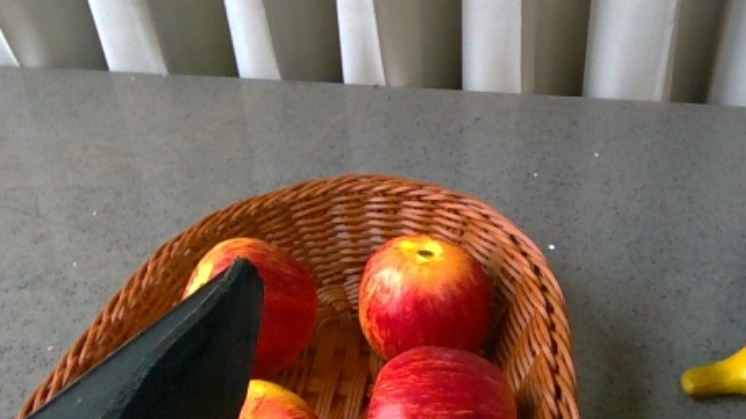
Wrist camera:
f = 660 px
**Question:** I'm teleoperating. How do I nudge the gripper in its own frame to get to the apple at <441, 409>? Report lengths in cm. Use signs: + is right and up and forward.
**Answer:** -2, -15, +9

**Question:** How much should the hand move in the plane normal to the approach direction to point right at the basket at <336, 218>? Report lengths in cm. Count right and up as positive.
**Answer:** -9, -19

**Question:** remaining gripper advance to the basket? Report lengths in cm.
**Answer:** 27

